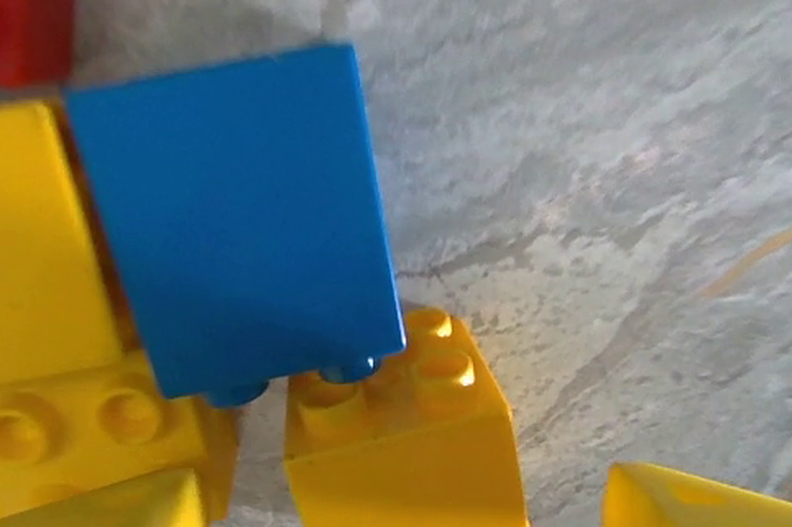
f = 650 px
Prompt: Going by the picture, should the blue brick @ (x=232, y=176) be shifted left or right to make it more off-centre?
Response: left

Prompt: Would turning the camera right reduce the error in centring the blue brick @ (x=232, y=176)?
Response: no

